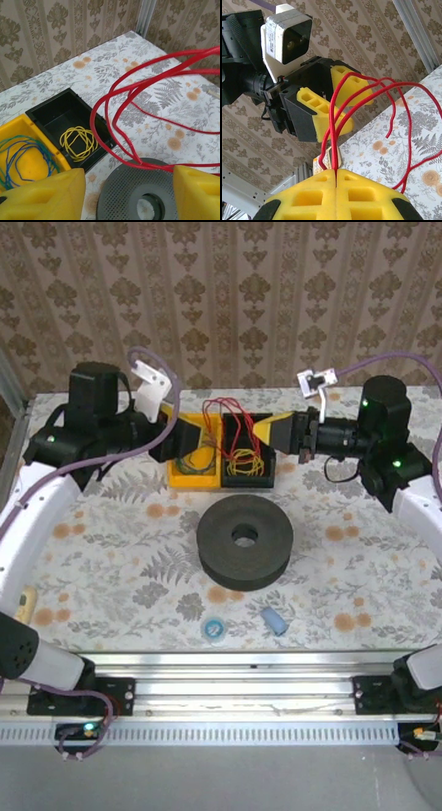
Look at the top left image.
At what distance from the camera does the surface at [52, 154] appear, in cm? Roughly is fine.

38 cm

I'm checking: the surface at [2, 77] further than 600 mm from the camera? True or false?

false

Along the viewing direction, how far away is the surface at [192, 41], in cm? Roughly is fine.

70 cm

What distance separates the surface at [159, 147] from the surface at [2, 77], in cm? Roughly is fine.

46 cm

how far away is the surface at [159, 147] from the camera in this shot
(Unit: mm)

476 mm

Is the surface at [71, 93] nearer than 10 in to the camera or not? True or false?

false

